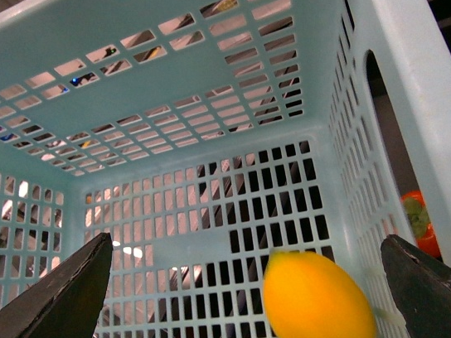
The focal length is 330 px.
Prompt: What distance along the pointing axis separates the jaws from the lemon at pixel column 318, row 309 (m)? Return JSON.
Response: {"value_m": 0.057}

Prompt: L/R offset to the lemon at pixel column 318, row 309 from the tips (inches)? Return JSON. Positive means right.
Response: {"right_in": 2.1}

